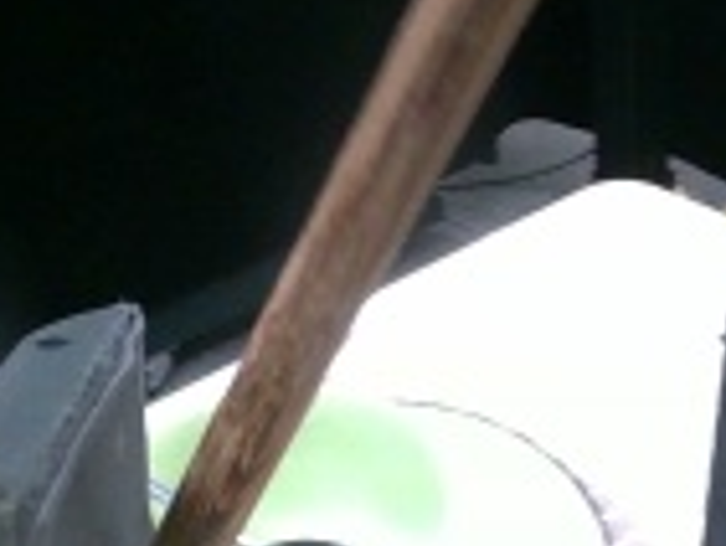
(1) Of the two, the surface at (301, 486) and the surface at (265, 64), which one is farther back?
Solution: The surface at (265, 64) is further.
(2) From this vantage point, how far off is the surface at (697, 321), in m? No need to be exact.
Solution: About 0.5 metres.
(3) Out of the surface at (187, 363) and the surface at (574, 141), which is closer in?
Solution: The surface at (187, 363) is nearer the lens.
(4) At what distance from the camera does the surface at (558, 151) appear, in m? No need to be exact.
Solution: Maybe 1.8 metres.
